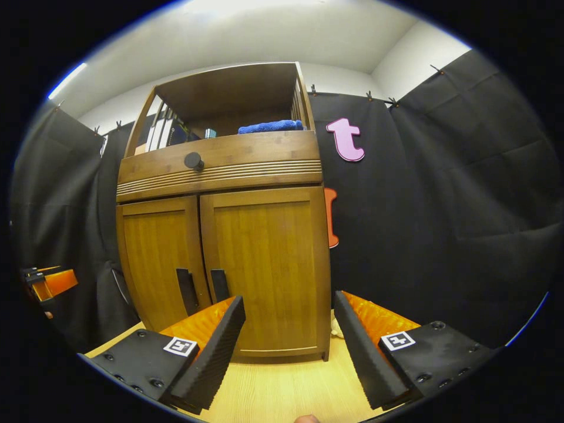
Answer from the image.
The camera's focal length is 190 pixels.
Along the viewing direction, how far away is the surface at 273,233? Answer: 399 mm.
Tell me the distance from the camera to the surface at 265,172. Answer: 407 mm.
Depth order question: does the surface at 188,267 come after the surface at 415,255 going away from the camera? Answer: No.
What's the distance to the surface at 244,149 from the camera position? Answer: 413 mm.
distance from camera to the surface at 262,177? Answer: 405 mm.
